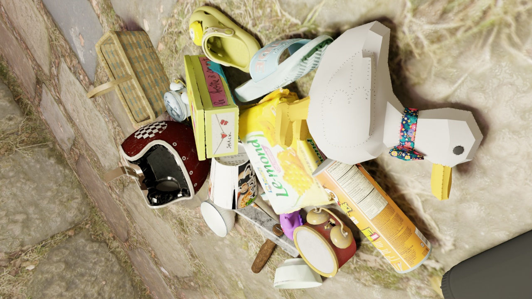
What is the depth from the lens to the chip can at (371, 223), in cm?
63.8
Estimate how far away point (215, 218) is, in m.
1.074
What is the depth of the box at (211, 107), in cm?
78.1
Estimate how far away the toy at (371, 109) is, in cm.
53.7
